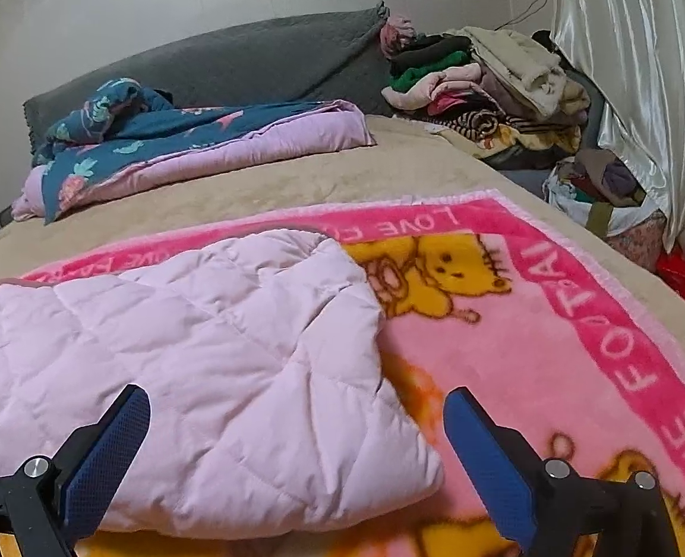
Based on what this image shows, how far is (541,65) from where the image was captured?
3.951 ft

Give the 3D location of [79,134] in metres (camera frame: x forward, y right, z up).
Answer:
(1.088, -1.022, 0.594)

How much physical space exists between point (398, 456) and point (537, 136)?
5.267ft

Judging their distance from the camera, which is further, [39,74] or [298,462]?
[39,74]

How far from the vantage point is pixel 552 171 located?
53.23 inches

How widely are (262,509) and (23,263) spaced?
99.8cm

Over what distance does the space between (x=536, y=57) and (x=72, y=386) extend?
5.985ft

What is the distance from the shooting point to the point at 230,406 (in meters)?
0.188

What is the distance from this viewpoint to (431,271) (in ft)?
1.439

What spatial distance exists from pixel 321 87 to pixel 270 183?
3.562 ft

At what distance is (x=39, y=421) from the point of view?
15.8 centimetres

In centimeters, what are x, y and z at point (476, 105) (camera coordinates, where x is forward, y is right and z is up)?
(133.4, 57.9, 71.7)

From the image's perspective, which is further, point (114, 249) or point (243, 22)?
point (243, 22)

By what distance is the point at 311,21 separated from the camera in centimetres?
160.8

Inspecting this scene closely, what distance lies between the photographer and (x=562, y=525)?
0.050 m

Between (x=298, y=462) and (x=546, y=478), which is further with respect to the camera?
(x=298, y=462)

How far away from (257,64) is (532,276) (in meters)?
1.744

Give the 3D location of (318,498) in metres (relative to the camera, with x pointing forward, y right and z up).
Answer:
(0.158, -0.009, -0.109)

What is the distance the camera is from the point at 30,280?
523mm

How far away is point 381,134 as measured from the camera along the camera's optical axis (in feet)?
4.079

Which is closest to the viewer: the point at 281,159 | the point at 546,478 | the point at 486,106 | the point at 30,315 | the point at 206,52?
the point at 546,478

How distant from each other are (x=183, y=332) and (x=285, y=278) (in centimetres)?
9.8

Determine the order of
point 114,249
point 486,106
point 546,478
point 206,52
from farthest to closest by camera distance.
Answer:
point 206,52
point 486,106
point 114,249
point 546,478
